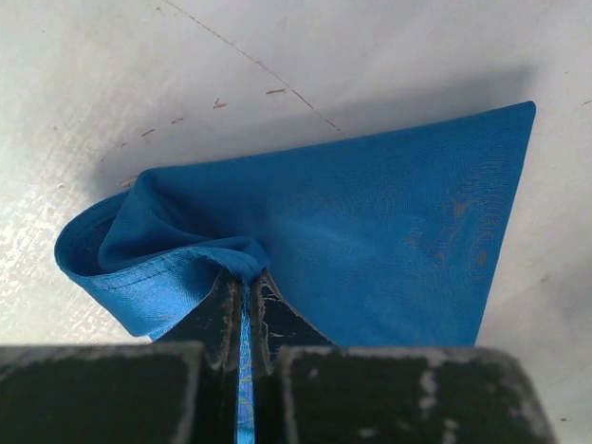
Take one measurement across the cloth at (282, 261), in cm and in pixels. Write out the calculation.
Physical size ≈ 16.3 cm
Opposite edges: (92, 295), (507, 222)
Size in the image = √((507 − 92)² + (295 − 222)²) = 421 px
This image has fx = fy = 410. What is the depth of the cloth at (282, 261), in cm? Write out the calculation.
Distance = focal length × physical size ÷ size in the image = 410 × 16.3 ÷ 421 = 15.9 cm
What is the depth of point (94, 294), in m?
0.138
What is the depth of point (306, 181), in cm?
15.1
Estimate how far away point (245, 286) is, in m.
0.121
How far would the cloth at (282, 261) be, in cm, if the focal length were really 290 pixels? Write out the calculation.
Distance = focal length × physical size ÷ size in the image = 290 × 16.3 ÷ 421 = 11.2 cm
